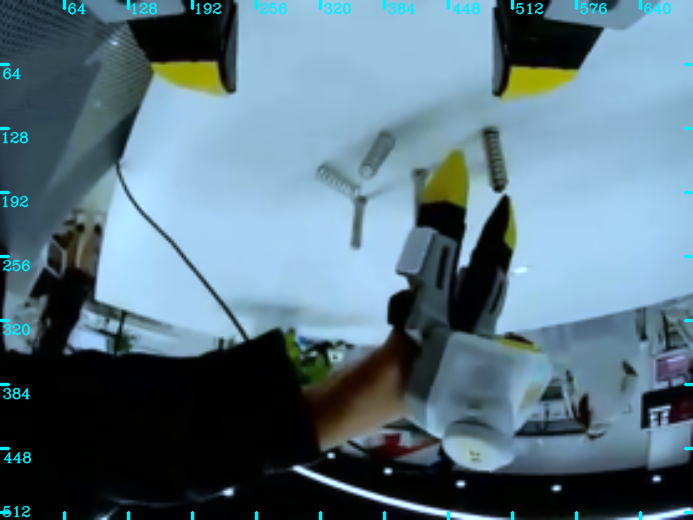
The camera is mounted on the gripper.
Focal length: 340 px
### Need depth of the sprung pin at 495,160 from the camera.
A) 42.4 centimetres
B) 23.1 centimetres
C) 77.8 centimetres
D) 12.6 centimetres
B)

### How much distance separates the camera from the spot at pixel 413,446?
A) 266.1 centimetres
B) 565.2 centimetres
B)

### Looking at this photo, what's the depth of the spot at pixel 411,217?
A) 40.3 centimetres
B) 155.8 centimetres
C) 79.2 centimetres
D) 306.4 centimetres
A)

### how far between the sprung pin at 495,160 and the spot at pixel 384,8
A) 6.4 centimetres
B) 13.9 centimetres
B)

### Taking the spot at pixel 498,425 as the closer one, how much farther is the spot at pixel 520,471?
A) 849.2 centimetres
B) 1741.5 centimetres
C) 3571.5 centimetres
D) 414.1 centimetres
D)

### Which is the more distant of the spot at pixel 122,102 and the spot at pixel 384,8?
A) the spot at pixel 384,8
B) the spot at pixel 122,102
B)

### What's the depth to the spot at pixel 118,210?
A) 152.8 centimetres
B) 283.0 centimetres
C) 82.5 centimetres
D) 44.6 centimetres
D)

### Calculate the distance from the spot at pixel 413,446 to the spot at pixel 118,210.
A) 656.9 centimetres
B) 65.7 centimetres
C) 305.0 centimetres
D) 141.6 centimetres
A)

